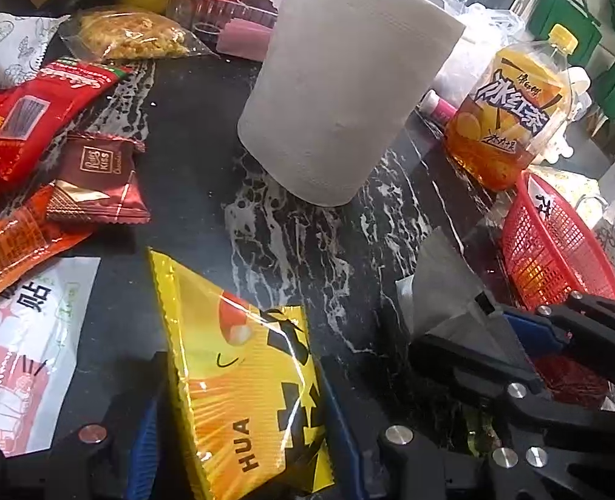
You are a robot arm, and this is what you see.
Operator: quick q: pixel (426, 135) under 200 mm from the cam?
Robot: No
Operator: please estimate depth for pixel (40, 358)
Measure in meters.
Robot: About 0.095 m
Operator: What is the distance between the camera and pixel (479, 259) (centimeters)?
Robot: About 26.7 cm
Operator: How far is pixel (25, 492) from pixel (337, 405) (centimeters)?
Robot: About 7.9 cm
